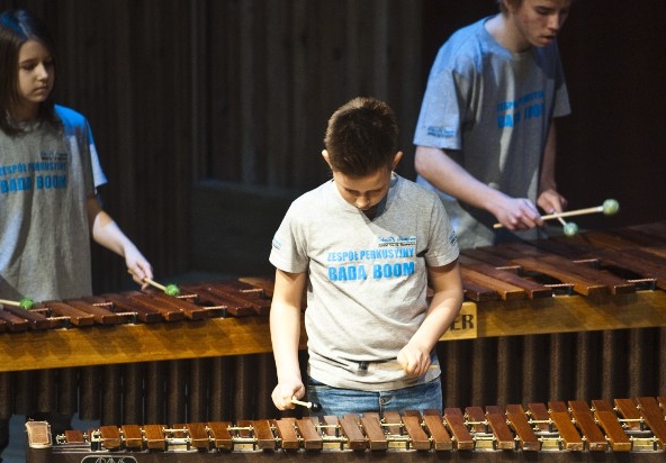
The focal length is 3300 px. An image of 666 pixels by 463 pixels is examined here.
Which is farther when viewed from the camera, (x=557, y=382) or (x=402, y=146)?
(x=402, y=146)

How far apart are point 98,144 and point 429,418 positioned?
9.92 meters

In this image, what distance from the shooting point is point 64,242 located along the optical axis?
32.7 feet

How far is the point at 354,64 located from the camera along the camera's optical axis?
690 inches

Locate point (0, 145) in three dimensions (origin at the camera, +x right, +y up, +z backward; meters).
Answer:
(-0.98, 0.25, -9.71)

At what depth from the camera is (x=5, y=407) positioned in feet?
29.0

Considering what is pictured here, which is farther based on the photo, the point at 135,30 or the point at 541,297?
the point at 135,30

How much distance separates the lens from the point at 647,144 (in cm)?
1580

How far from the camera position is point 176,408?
8.99 metres

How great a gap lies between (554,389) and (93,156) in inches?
71.4

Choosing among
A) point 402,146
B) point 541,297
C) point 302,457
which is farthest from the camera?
point 402,146

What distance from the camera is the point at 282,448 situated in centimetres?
758

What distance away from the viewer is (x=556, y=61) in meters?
10.9

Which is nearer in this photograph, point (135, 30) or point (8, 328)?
point (8, 328)

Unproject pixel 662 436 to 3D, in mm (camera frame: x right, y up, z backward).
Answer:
(767, -478, -7681)

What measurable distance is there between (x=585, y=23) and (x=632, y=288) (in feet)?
23.2

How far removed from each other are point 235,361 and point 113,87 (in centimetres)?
870

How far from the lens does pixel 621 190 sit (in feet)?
52.6

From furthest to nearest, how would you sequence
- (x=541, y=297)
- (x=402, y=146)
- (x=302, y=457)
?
1. (x=402, y=146)
2. (x=541, y=297)
3. (x=302, y=457)

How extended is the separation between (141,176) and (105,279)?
2.56ft

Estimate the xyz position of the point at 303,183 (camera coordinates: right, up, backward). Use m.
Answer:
(-0.16, 0.26, -18.25)

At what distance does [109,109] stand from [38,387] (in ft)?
28.9

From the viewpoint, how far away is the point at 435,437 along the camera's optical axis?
7.62 meters
